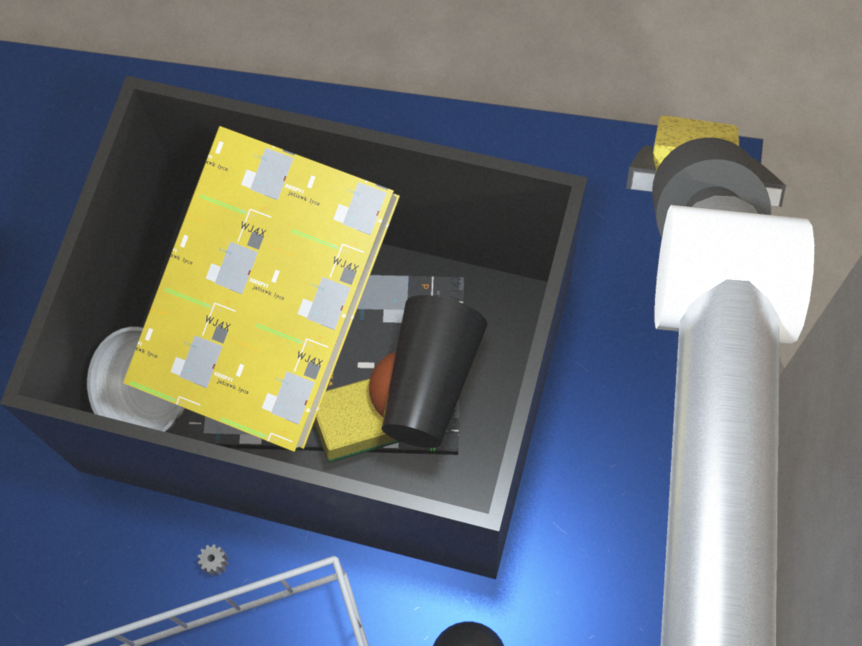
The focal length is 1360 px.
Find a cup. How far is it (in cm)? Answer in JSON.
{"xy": [430, 368], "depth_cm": 110.2}
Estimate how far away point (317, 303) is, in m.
1.074
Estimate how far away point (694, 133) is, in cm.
112.4
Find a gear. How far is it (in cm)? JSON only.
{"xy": [212, 555], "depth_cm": 121.9}
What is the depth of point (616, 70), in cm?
224.5
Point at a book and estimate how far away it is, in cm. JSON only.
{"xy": [261, 288], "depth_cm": 108.0}
